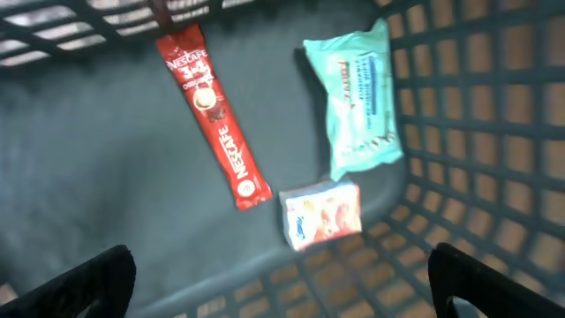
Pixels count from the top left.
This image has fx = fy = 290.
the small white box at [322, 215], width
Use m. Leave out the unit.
0.055
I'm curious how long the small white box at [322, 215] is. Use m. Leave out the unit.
0.078
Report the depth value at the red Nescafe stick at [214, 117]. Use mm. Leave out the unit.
245
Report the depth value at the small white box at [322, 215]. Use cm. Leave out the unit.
27.5
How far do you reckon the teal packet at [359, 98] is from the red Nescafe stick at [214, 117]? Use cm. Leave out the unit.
13.3
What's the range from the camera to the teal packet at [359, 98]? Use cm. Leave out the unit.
26.4
